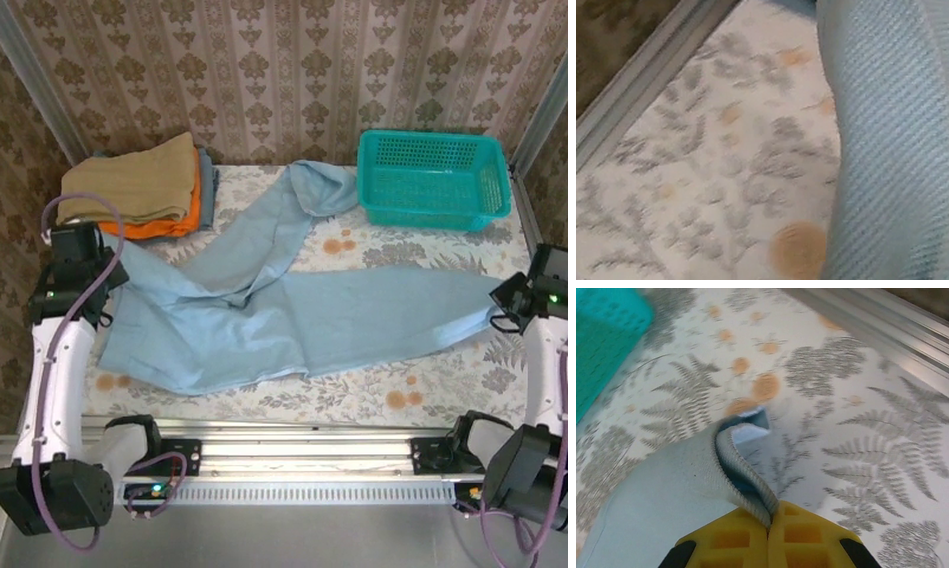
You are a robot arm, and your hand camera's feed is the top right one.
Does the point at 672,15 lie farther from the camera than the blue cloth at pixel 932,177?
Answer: Yes
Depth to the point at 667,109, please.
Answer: Roughly 0.366 metres
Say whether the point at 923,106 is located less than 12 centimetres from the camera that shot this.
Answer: Yes
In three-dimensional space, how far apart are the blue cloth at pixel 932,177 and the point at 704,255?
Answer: Roughly 0.262 metres
